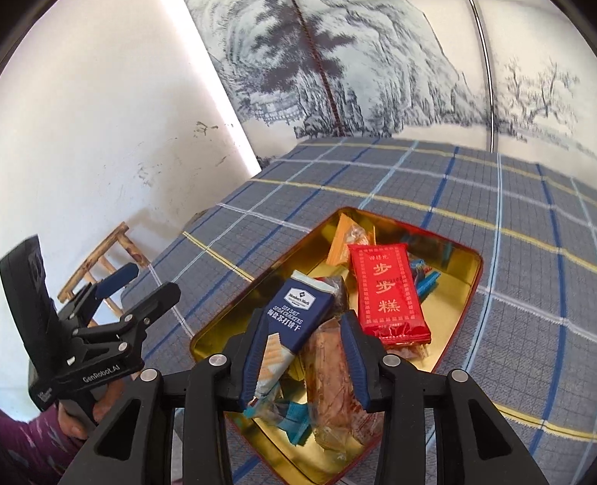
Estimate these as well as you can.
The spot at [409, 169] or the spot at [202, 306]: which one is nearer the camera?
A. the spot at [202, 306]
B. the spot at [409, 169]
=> A.
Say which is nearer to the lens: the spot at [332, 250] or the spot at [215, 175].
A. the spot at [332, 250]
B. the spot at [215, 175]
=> A.
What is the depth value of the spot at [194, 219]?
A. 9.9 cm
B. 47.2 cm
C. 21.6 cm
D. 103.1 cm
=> D.
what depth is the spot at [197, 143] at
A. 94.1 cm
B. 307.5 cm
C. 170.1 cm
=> A.
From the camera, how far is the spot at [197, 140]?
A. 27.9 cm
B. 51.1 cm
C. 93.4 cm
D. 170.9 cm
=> C.
